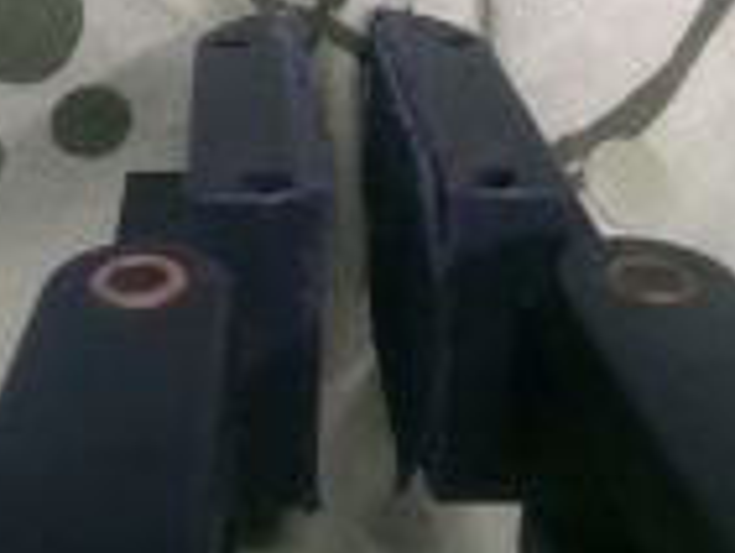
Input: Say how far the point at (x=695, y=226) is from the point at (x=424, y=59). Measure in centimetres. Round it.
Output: 3 centimeters.
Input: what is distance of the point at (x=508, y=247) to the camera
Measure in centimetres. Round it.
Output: 7 centimeters.
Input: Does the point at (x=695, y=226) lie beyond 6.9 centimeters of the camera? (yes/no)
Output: Yes.
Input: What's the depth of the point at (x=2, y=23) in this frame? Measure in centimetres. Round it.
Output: 9 centimeters.
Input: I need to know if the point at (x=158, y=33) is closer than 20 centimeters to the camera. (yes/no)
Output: Yes.
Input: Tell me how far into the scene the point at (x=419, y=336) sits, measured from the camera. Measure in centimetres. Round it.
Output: 8 centimeters.
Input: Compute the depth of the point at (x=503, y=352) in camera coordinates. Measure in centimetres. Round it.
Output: 8 centimeters.
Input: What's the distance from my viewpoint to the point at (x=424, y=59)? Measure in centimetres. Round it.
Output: 9 centimeters.
